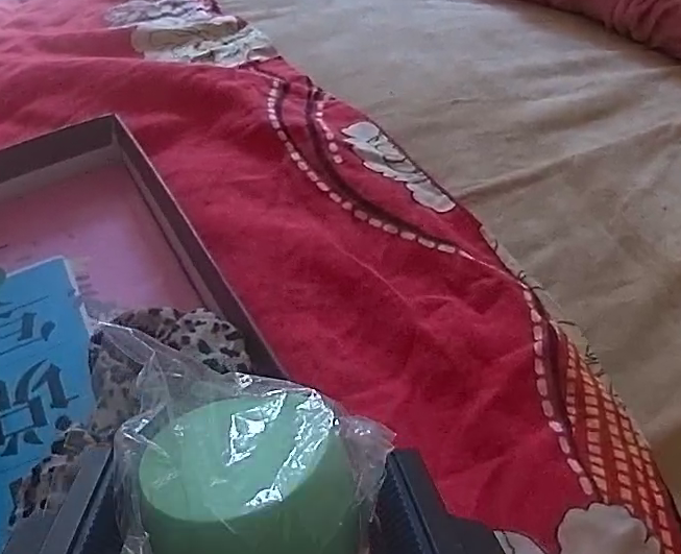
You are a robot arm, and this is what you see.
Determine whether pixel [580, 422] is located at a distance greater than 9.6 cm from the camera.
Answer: yes
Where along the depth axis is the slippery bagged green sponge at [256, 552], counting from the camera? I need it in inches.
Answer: 3.8 in
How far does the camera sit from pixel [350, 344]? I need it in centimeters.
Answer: 25.1 cm
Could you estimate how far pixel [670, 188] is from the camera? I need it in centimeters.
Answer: 33.3 cm
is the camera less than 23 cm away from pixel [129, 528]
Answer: yes
